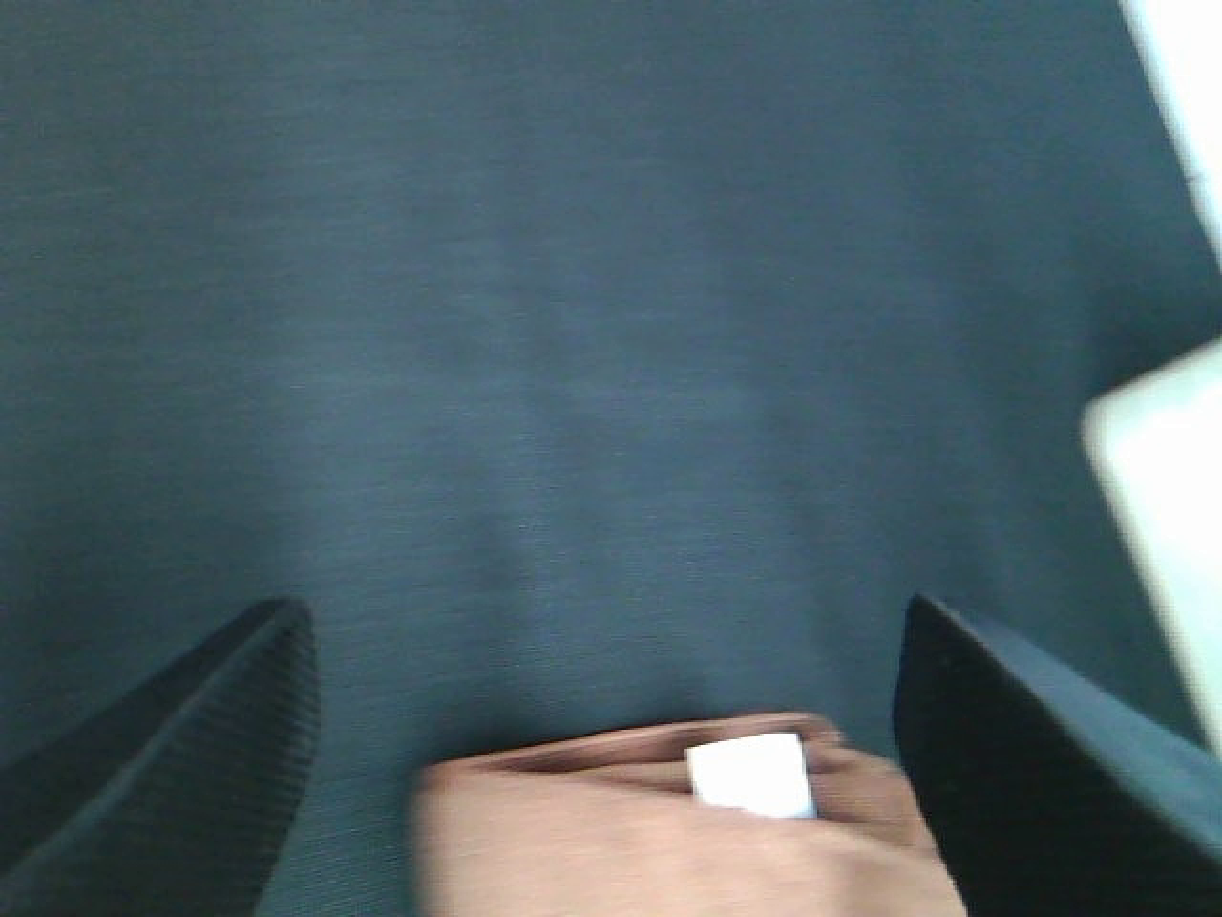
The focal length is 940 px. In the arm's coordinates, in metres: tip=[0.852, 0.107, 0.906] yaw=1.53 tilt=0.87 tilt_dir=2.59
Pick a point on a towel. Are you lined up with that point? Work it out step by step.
Towel: at (631, 849)
Spot straight below the gripper: (276, 727)
Error right in the picture ~ 0.113 m
Error up in the picture ~ -0.033 m
Picture right, in the arm's axes = (cos(yaw), sin(yaw)) = (cos(1.53), sin(1.53)) = (0.041, 0.999)
Picture up, in the arm's axes = (-sin(yaw), cos(yaw)) = (-0.999, 0.041)
Move = error right * picture right + error up * picture up = 0.113 * (0.041, 0.999) + (-0.033) * (-0.999, 0.041) = (0.038, 0.112) m
Target = tip + move = (0.852, 0.107) + (0.038, 0.112) = (0.890, 0.219) m
Length of the move = sqrt(0.038**2 + 0.112**2) = 0.118 m
Lined up (within 0.02 m)? 0.118 >= 0.02, so no
